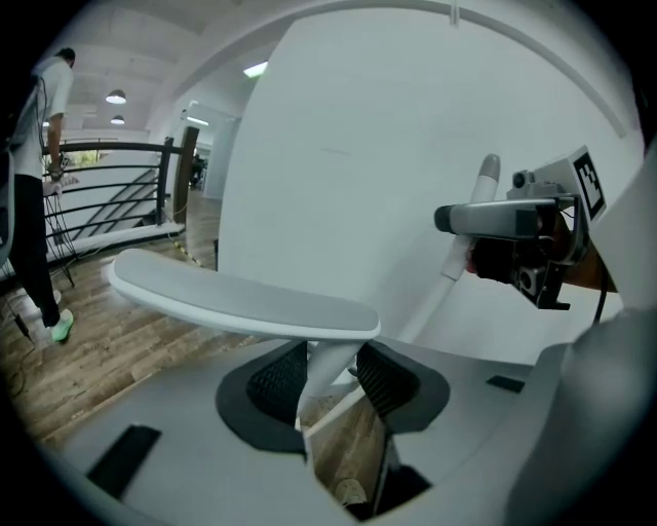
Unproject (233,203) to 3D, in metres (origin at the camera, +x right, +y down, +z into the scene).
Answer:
(-0.582, -0.342, 0.813)

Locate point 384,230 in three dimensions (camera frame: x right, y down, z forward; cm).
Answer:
(19.4, -10.8, 53.4)

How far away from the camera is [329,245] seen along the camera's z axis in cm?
63.1

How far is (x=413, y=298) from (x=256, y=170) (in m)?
0.95

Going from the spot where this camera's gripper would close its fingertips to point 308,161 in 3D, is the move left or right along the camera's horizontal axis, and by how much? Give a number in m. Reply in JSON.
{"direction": "left", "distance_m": 0.100}

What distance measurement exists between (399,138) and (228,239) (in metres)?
1.06

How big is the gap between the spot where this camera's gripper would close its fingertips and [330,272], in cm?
54.8

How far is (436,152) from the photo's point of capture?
39.7cm

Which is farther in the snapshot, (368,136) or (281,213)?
(281,213)

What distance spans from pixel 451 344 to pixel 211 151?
5.44 m

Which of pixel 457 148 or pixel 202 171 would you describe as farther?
pixel 202 171

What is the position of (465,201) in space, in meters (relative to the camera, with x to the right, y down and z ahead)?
(0.448, -0.196, 0.400)

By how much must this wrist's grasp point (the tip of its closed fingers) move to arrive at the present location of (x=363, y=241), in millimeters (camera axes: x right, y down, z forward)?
(118, -124, 463)

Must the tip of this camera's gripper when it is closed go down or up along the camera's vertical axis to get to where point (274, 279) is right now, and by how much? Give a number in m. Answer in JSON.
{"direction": "down", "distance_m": 0.049}

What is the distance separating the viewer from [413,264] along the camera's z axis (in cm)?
51.9

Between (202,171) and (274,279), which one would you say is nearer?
(274,279)

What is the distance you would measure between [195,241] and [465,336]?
2.37m

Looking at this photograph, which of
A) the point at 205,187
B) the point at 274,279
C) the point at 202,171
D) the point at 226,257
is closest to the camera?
the point at 274,279

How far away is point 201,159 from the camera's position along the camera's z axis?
3.75 metres

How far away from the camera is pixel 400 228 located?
0.51 meters

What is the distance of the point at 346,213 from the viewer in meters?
0.57

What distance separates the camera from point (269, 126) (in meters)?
0.61

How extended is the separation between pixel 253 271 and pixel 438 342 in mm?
1007

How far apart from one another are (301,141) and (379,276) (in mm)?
661

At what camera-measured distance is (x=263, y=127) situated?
62.2 cm

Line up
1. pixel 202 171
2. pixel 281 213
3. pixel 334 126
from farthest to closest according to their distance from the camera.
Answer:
pixel 202 171 → pixel 281 213 → pixel 334 126

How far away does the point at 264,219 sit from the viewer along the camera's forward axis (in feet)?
2.42
